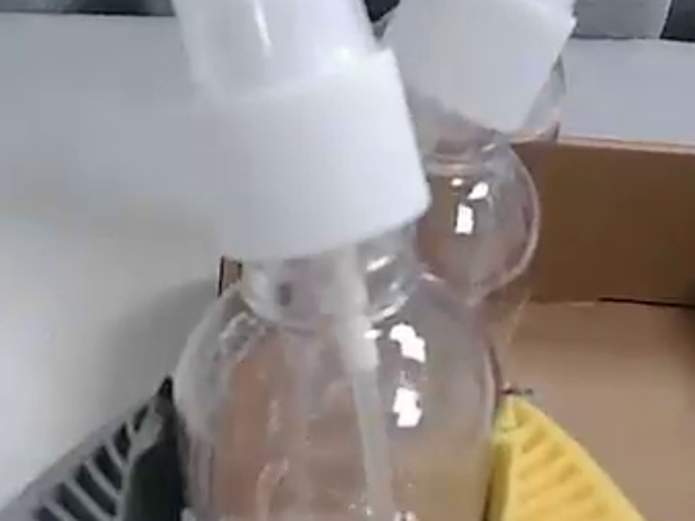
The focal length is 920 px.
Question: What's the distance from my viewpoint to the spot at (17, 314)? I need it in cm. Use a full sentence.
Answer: The spot at (17, 314) has a depth from the camera of 26.9 centimetres.

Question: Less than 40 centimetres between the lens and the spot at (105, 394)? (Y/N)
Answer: Y

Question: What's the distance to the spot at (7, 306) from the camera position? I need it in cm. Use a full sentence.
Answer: The camera sees the spot at (7, 306) at a depth of 27.1 centimetres.

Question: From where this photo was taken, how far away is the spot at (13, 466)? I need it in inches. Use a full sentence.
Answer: Relative to the camera, the spot at (13, 466) sits at a depth of 9.0 inches.

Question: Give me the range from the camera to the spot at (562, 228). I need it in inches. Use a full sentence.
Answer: The camera is separated from the spot at (562, 228) by 11.3 inches.

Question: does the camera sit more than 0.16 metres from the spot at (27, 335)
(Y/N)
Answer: Y

